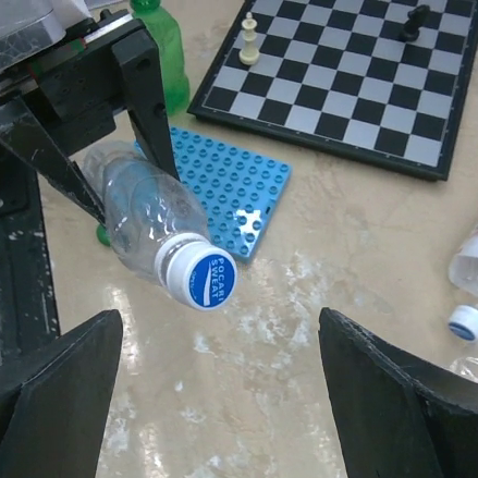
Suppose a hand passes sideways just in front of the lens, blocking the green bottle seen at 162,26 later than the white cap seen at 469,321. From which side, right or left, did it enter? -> right
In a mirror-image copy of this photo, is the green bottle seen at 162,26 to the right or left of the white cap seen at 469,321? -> right
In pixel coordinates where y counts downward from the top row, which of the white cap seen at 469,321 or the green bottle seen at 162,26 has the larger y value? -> the white cap
